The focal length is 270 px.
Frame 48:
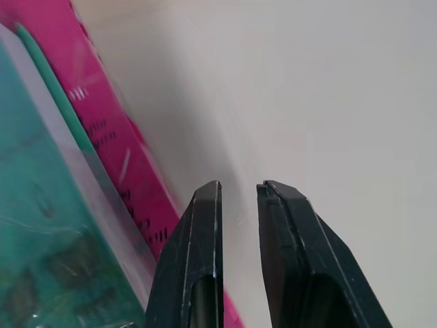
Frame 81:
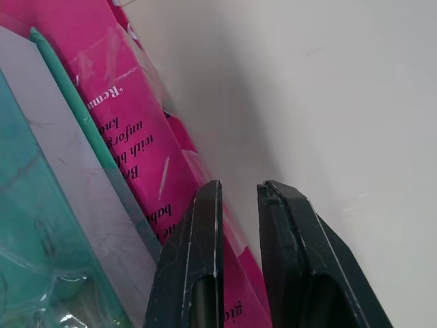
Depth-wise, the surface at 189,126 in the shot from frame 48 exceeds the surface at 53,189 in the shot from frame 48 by 2.8 in.
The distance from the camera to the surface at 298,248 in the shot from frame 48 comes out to 2.5 in.
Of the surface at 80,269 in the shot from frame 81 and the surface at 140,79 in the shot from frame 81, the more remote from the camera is the surface at 140,79 in the shot from frame 81.
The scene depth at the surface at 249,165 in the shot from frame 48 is 6.0 in.
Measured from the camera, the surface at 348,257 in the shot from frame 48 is 2.4 in away.
